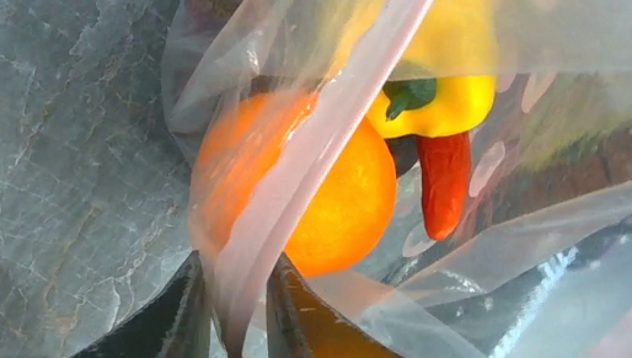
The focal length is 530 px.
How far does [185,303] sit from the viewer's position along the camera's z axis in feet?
0.324

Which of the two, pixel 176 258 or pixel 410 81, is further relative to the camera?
pixel 176 258

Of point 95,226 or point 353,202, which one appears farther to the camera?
point 95,226

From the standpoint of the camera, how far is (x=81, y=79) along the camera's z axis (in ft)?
0.932

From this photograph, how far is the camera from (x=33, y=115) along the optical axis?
27.0 centimetres

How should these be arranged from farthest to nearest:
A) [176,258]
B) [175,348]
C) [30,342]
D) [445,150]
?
1. [176,258]
2. [30,342]
3. [445,150]
4. [175,348]

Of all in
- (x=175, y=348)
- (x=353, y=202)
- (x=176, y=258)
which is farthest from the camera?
(x=176, y=258)

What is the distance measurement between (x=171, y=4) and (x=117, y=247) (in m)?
0.149

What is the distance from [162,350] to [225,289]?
43 mm

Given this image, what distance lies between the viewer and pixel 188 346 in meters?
0.079

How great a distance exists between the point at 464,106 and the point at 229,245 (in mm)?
125

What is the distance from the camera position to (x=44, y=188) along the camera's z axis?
0.892ft

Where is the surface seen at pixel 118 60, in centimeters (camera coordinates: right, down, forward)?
(-11.4, -6.8, 29.5)

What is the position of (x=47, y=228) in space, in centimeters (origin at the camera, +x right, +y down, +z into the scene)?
(-14.6, 2.7, 27.2)

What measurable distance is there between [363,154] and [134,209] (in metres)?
0.160

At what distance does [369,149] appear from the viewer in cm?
20.0

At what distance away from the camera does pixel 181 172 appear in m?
0.313

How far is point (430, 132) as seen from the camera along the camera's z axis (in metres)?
0.222

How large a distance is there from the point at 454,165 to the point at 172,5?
0.193 metres

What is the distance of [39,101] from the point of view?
10.71 inches

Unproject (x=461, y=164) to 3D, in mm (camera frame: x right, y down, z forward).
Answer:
(60, -6, 232)

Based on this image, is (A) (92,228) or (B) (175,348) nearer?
(B) (175,348)

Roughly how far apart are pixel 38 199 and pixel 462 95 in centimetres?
21.7
